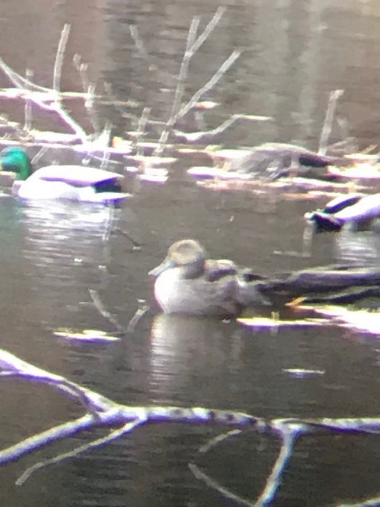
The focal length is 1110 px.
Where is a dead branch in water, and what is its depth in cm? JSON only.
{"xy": [329, 120], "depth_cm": 350.9}
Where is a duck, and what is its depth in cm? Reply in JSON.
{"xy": [285, 162], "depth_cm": 348.7}
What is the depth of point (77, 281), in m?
3.393
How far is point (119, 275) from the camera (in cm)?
339.9
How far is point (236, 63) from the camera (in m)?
3.555
